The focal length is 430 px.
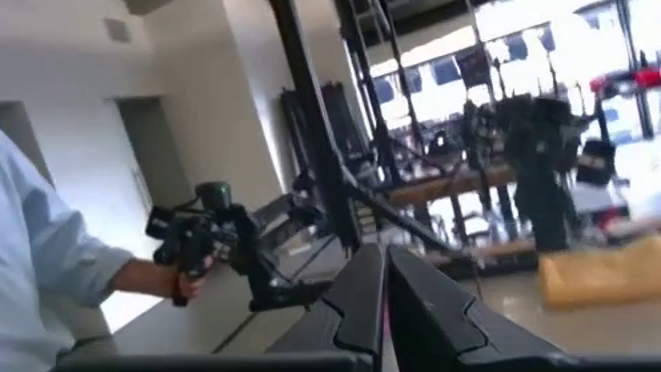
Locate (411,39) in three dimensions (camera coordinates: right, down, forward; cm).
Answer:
(91.3, -164.6, 484.5)

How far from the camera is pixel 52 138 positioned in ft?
11.015

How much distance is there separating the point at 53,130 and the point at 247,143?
1.547m

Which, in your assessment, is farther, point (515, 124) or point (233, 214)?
point (233, 214)

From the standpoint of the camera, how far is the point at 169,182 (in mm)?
4326

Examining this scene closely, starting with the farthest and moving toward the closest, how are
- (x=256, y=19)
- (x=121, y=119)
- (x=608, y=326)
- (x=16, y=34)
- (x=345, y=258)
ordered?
(x=256, y=19), (x=121, y=119), (x=16, y=34), (x=345, y=258), (x=608, y=326)

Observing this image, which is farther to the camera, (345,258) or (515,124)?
(345,258)

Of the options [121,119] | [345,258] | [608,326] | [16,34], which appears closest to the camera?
[608,326]

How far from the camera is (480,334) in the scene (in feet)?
0.205

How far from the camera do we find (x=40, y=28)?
11.368 ft

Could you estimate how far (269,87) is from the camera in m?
4.467

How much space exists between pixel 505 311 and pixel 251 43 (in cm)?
417.8

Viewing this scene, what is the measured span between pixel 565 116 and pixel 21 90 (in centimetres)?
373.0

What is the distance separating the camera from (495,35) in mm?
4544

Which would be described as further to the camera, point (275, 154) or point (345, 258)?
point (275, 154)

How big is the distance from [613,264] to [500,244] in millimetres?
239

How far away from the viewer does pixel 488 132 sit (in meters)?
0.602

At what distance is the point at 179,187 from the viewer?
4.399m

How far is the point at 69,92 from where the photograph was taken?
11.691ft

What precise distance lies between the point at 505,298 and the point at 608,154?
0.870 ft

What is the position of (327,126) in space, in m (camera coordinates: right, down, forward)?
(-0.005, -0.115, 0.840)

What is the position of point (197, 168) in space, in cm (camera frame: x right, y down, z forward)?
(-132.0, -17.2, 441.8)

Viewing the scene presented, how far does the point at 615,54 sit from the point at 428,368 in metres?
5.049
